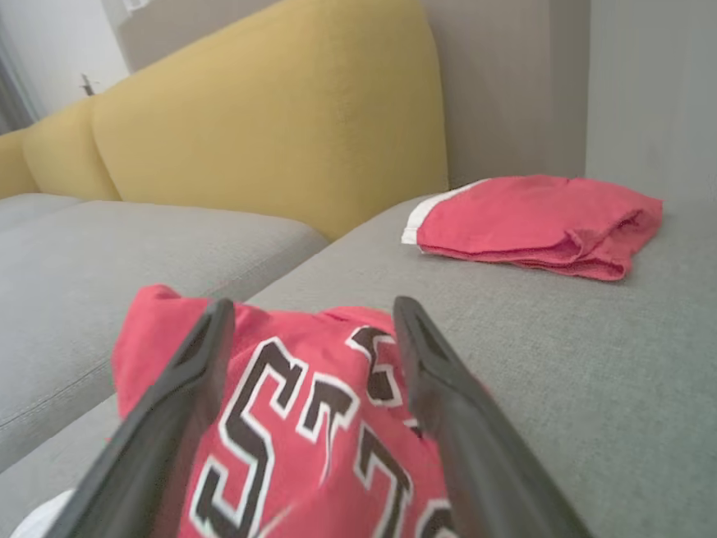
Q: Tell me which of pixel (73, 163) and pixel (33, 258) is more distant from the lens.
A: pixel (73, 163)
Q: What is the true 3D distance from pixel (24, 415) to pixel (136, 328)? Roughly is fine. Say it as you would aloud.
A: thirty-four centimetres
Q: If I drew a straight line from pixel (626, 422) to pixel (531, 409), how long would it be? Roughly is fine. Say it as you would aloud.
A: four centimetres
Q: dist pixel (544, 255) to pixel (33, 258)? Roughly is fine. Say it as you would aloud.
A: eighty-seven centimetres
